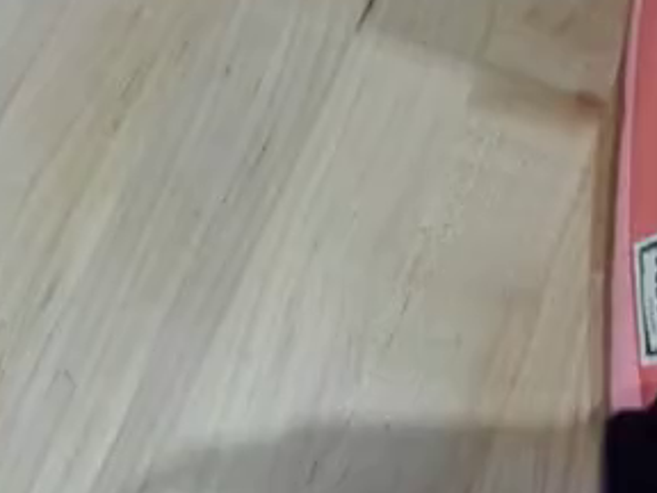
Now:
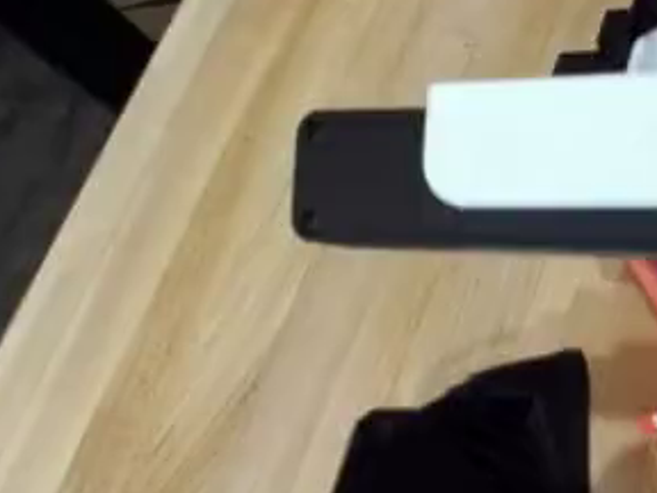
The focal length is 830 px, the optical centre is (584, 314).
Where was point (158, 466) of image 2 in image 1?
out of view
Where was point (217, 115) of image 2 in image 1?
out of view
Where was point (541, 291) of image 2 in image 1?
[335, 96]
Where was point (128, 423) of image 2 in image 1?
out of view
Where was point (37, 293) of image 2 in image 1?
out of view
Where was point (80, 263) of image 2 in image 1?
out of view
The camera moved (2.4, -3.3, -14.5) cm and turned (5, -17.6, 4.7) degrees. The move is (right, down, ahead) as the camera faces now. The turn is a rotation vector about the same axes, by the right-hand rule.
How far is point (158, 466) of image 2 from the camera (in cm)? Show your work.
In image 1: out of view, so can't triangulate
Depth: about 45.7 cm
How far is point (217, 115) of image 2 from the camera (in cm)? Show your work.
In image 1: out of view, so can't triangulate
Depth: about 53.1 cm
